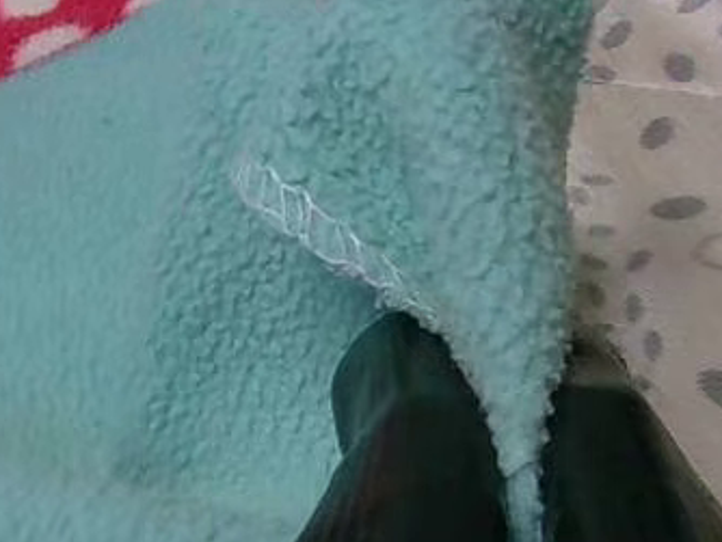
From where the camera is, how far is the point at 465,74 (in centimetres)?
7.6

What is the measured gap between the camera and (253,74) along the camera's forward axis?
0.339ft

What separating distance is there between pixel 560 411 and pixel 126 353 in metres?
0.061

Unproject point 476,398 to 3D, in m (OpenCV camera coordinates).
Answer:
(0.009, 0.010, 0.070)

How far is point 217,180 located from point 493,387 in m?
0.048

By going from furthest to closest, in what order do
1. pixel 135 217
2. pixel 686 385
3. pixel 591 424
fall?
pixel 135 217
pixel 686 385
pixel 591 424

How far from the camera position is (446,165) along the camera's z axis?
0.076 m

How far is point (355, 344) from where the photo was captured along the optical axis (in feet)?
0.264

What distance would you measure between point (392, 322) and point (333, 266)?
0.53 inches

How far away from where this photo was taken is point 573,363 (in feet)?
0.241

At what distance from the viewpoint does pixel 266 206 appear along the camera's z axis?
3.55 inches

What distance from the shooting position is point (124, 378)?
0.355ft

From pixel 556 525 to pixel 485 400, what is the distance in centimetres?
1.2

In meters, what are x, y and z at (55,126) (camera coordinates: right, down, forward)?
(-0.045, -0.021, 0.136)

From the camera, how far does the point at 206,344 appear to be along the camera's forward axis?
4.15 inches

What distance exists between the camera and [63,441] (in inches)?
4.11

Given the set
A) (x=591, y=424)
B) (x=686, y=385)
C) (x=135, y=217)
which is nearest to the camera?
(x=591, y=424)

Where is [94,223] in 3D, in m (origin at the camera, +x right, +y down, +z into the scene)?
(-0.036, -0.006, 0.124)

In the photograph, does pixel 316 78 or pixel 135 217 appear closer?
pixel 316 78

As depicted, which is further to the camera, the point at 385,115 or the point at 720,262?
the point at 720,262

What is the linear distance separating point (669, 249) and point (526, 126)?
0.040 meters

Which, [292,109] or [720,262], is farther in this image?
[720,262]
